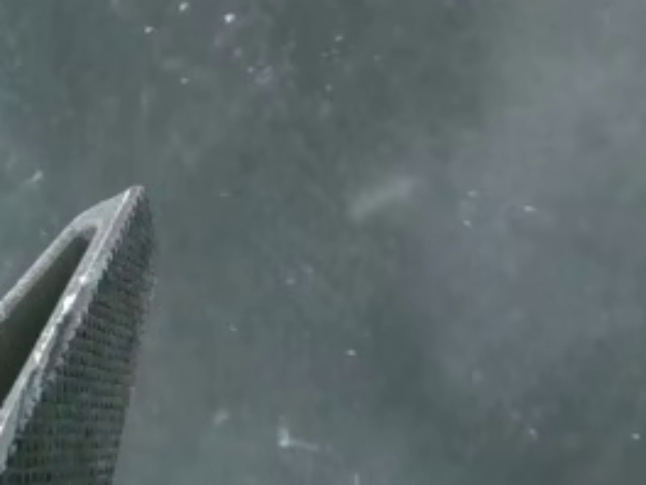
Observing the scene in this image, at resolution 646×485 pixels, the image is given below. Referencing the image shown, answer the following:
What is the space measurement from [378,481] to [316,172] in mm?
87

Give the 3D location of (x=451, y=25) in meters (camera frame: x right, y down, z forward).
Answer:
(0.037, -0.062, 0.223)

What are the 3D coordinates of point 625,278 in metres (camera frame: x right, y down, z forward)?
(0.089, 0.010, 0.225)

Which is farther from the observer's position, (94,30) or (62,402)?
(94,30)

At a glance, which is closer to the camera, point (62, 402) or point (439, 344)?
point (62, 402)

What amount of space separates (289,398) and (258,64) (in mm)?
91

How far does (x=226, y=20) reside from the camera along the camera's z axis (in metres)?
0.22

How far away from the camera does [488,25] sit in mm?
224

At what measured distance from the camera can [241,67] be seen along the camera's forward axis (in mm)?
218

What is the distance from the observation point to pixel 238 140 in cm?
21.8

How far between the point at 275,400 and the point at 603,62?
0.14m

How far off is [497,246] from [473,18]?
0.07 meters

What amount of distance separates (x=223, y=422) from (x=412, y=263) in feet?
0.22

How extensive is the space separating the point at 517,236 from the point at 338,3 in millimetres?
83

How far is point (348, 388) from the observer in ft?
0.72

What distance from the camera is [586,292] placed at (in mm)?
224

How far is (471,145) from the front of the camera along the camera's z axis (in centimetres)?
22.2

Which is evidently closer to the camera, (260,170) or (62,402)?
(62,402)

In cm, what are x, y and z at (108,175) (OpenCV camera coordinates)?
(-5.6, -1.8, 21.5)

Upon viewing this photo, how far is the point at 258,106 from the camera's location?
218mm

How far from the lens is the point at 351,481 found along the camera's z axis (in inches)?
8.57
